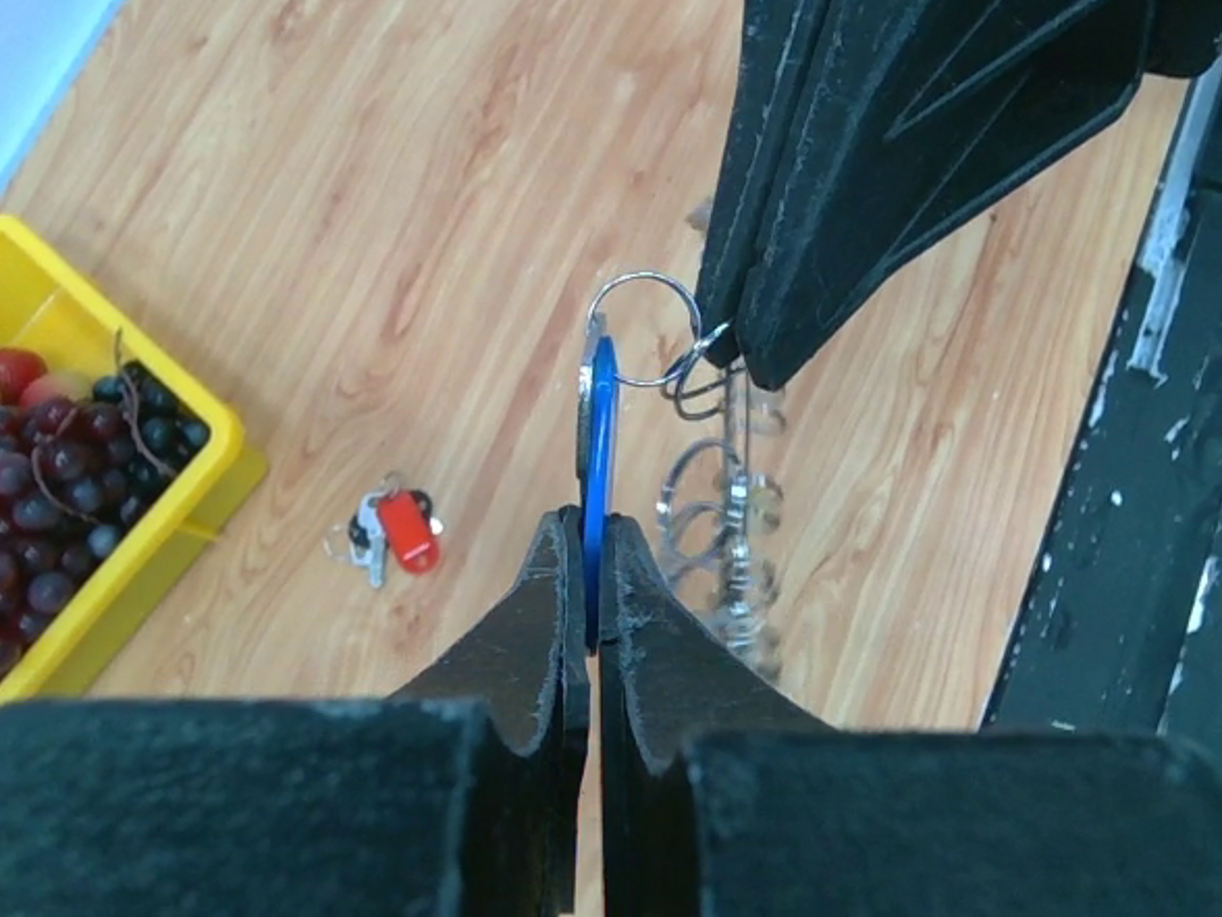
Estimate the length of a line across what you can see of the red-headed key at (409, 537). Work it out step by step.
Actual size ≈ 4.5 cm
Edges: (391, 493), (423, 570)
Apparent size = sqrt((423 - 391)^2 + (570 - 493)^2) = 83 px
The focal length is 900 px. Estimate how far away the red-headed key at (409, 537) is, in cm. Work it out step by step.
Depth = focal length * actual size / apparent size = 900 * 4.5 / 83 = 48.8 cm
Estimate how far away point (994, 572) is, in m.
0.413
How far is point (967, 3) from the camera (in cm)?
11.6
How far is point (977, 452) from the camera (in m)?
0.431
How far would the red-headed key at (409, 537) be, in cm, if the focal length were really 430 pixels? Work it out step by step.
Depth = focal length * actual size / apparent size = 430 * 4.5 / 83 = 23.3 cm
